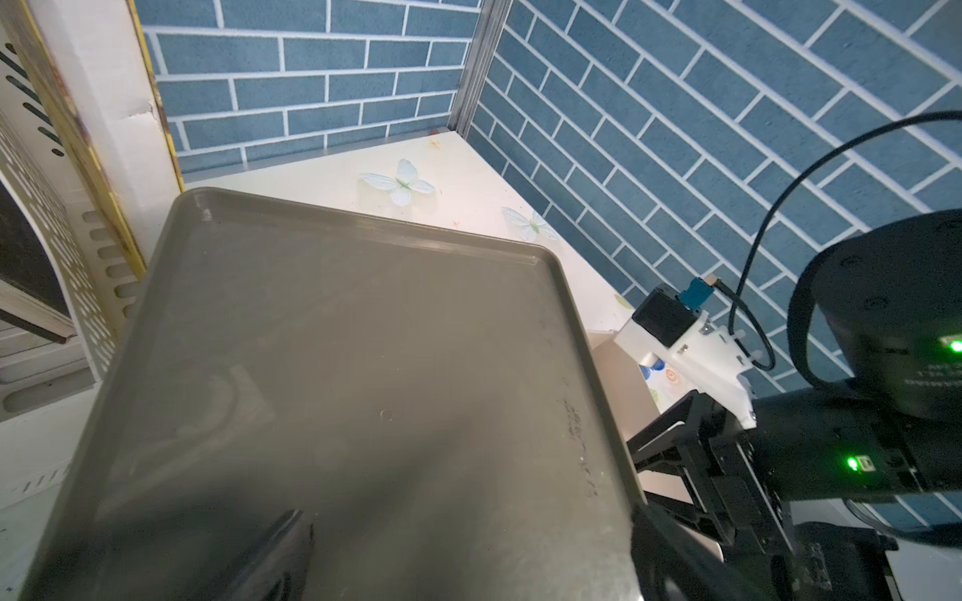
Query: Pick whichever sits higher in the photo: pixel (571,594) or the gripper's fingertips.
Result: The gripper's fingertips are higher in the photo.
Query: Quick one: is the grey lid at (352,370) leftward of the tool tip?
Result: Yes
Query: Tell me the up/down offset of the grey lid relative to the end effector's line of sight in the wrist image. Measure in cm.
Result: Offset is 0.8 cm up.
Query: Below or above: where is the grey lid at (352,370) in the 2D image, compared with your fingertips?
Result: In the 2D image, the grey lid at (352,370) is above the fingertips.
